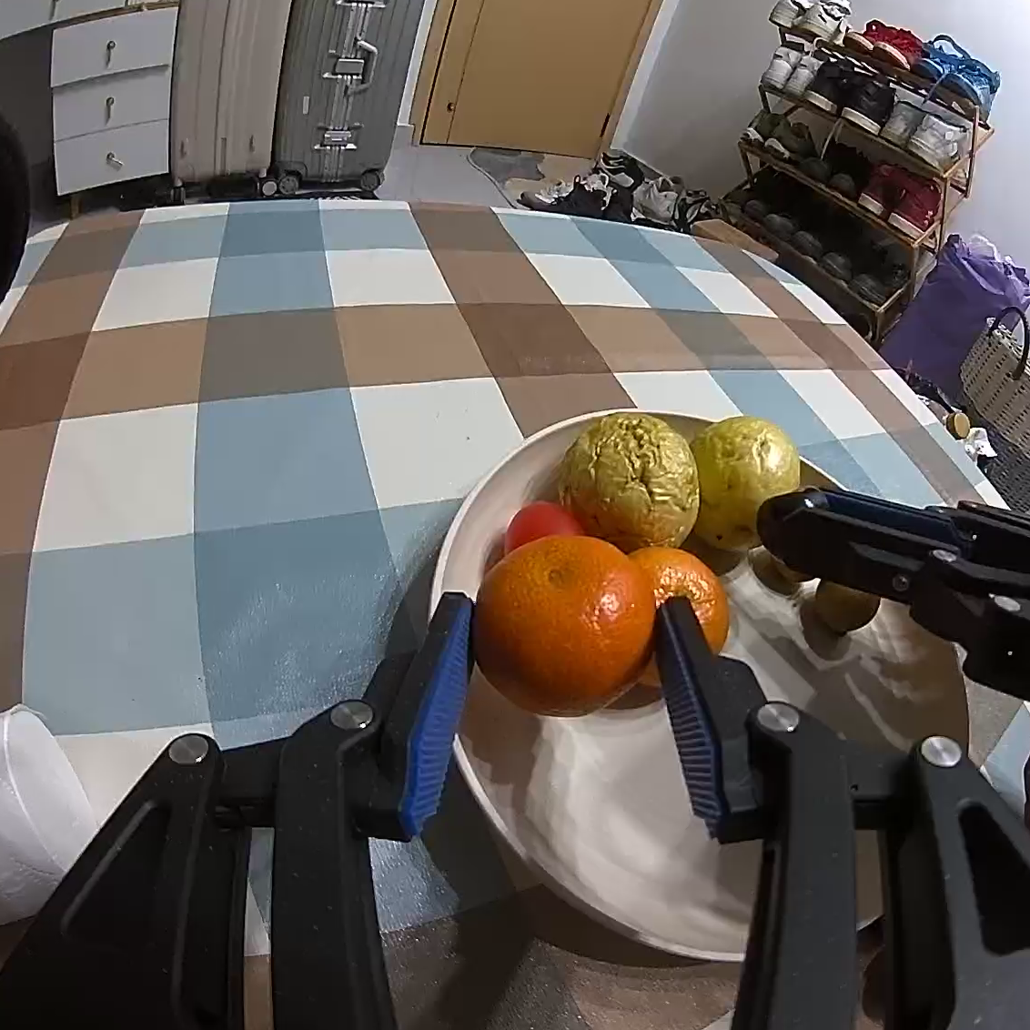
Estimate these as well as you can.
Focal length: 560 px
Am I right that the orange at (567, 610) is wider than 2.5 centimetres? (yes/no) yes
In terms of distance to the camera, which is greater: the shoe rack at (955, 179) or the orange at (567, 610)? the shoe rack
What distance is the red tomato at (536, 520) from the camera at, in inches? approximately 6 inches
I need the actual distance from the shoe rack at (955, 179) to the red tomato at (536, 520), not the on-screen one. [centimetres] approximately 167 centimetres
